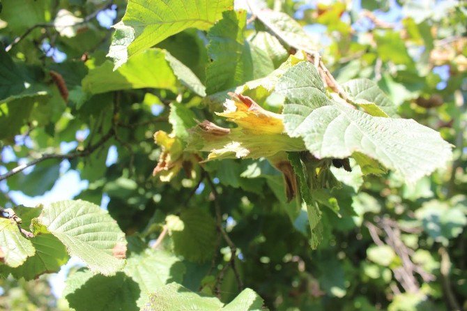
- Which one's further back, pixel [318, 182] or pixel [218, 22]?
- Pixel [218, 22]
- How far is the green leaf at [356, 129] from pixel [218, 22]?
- Approx. 16.9 centimetres
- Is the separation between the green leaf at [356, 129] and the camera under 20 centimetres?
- No
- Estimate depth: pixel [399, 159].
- Approx. 34.0 centimetres
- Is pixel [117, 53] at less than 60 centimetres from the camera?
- Yes
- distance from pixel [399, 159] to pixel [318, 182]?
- Approx. 8.0 centimetres
